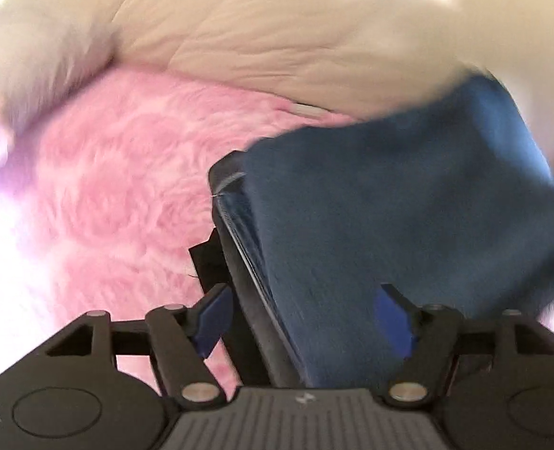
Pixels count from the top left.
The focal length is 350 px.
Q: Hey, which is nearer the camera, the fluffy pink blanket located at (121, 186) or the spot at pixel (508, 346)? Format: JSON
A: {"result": "spot at pixel (508, 346)"}
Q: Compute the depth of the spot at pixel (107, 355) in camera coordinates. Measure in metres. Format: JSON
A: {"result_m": 0.078}
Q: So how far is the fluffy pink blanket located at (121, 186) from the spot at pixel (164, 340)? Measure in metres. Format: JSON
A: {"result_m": 0.408}
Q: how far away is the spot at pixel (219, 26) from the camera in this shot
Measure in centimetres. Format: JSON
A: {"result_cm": 47.1}
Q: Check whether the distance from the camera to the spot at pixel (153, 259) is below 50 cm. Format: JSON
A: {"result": true}
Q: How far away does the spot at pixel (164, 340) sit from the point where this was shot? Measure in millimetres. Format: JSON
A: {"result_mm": 87}
